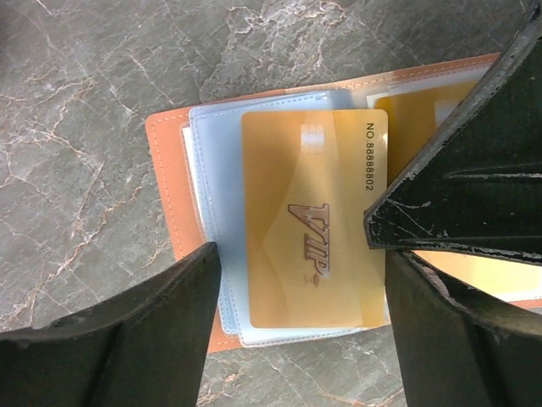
Q: Please report the distance between the lens and the surface at 262,230.
Options: 0.140 m | 0.295 m
A: 0.140 m
Q: Camera distance of the surface at 478,269?
Options: 0.139 m | 0.075 m
A: 0.139 m
Q: Please report the distance between the lens and the surface at 278,223.
Options: 0.139 m | 0.087 m | 0.054 m | 0.034 m
A: 0.139 m
Q: Measure how much further back the surface at 456,275 is relative to the surface at 431,242.
Options: 0.053 m | 0.028 m | 0.100 m | 0.015 m
A: 0.028 m
Q: Range to the surface at 74,75?
Options: 0.325 m | 0.676 m | 0.156 m
A: 0.156 m
